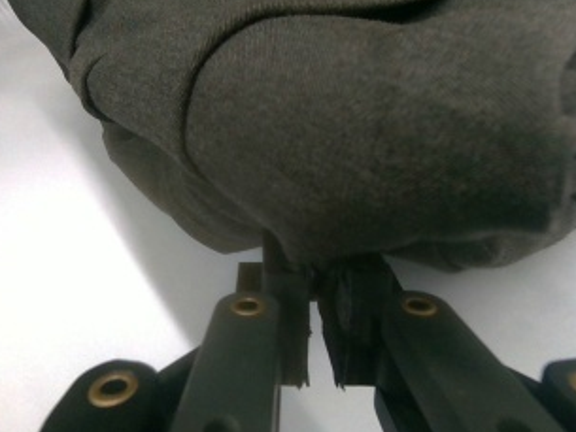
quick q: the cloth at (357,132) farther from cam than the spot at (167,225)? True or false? false
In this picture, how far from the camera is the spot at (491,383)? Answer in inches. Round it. About 2 in.
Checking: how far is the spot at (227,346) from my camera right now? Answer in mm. It's roughly 64 mm from the lens.
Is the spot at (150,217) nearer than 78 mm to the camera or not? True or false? false
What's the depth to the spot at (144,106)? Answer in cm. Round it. Depth: 8 cm.
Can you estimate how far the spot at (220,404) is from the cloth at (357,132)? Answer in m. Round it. I'd say 0.04 m.
